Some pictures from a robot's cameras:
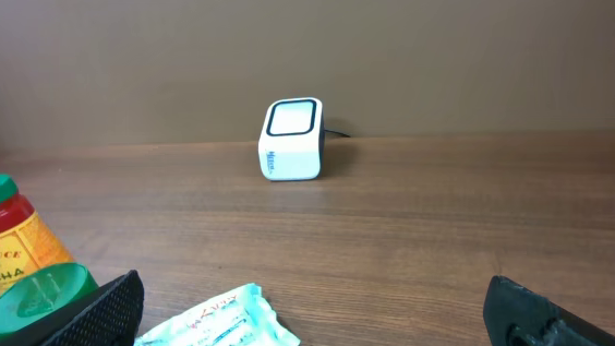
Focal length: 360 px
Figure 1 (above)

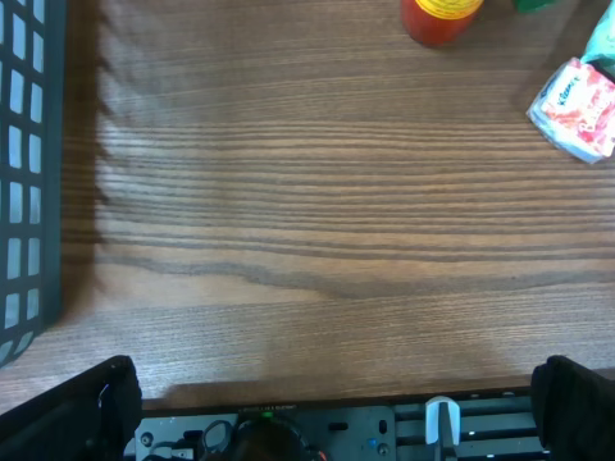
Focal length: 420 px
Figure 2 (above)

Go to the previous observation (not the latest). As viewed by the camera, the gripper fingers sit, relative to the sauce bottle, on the right.
